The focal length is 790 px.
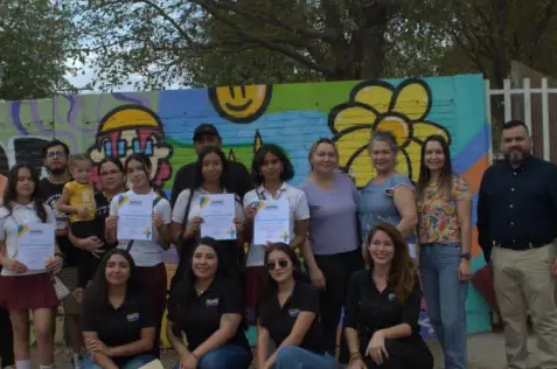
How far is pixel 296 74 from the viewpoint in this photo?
14.9 meters

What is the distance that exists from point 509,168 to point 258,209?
1.71 m

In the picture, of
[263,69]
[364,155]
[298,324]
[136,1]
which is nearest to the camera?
[298,324]

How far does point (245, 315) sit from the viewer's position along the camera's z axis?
4.99 m

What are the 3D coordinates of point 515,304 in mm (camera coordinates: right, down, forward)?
(1563, 797, 5422)

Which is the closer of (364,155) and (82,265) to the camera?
(82,265)

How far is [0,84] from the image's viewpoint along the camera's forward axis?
79.3 ft

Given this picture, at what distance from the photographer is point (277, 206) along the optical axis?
16.3 feet

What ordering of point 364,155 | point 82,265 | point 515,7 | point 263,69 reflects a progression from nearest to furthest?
point 82,265
point 364,155
point 263,69
point 515,7

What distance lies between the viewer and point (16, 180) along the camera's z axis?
5.18 metres

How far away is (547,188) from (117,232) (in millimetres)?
2773

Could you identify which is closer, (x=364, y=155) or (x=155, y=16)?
(x=364, y=155)

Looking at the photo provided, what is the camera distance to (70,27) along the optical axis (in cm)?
1081

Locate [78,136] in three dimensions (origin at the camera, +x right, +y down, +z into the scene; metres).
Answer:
(-1.85, -0.45, 7.22)

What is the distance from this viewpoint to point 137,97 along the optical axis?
7.20 m

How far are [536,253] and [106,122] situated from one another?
12.8 ft

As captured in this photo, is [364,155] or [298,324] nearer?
[298,324]

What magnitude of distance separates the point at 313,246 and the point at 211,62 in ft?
24.7

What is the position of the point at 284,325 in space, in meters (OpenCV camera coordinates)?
(0.03, 0.84, 4.72)

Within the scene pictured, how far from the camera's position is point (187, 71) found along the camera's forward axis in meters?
11.9

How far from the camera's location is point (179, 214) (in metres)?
5.11

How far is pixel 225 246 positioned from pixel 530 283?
6.51ft

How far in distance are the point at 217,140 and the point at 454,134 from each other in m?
2.62
